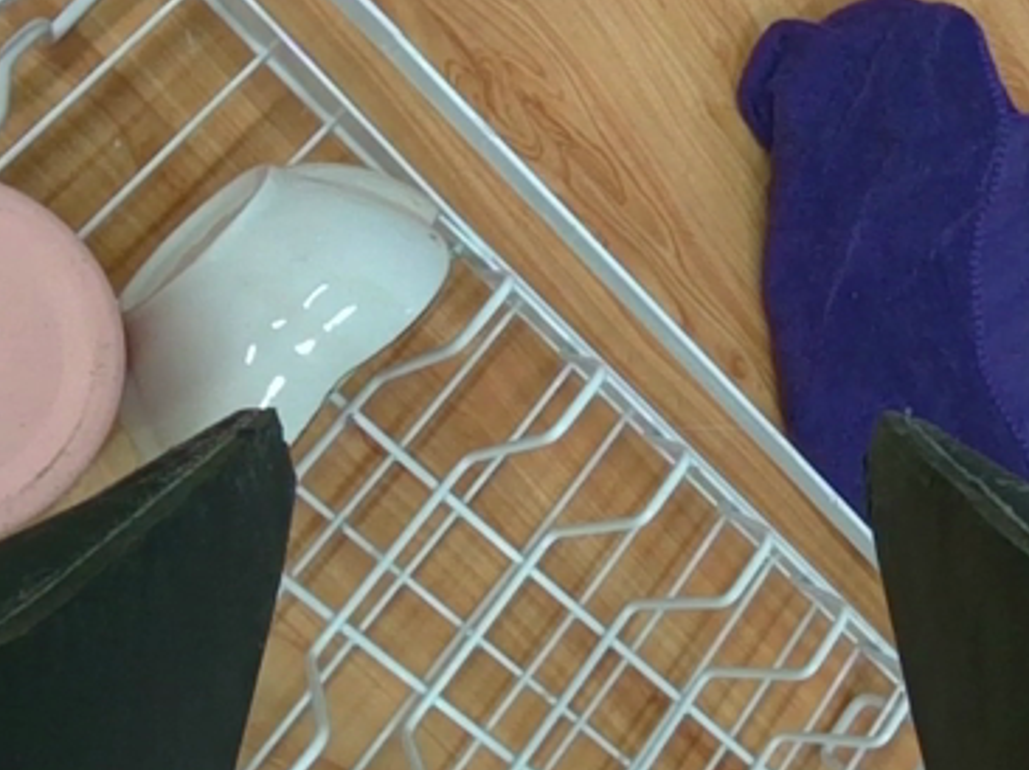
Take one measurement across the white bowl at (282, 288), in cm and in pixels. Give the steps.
Physical size ≈ 8.5 cm
Edge pixels: (131, 434), (393, 180)
Size in pixels = √((393 - 131)² + (434 - 180)²) = 365 px
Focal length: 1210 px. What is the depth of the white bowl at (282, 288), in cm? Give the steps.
Depth = focal length × physical size / size in pixels = 1210 × 8.5 / 365 = 28.2 cm
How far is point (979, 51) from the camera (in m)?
0.51
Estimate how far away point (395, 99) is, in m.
0.41
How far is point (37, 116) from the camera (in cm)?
35.5
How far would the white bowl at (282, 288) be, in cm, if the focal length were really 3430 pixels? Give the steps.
Depth = focal length × physical size / size in pixels = 3430 × 8.5 / 365 = 79.9 cm
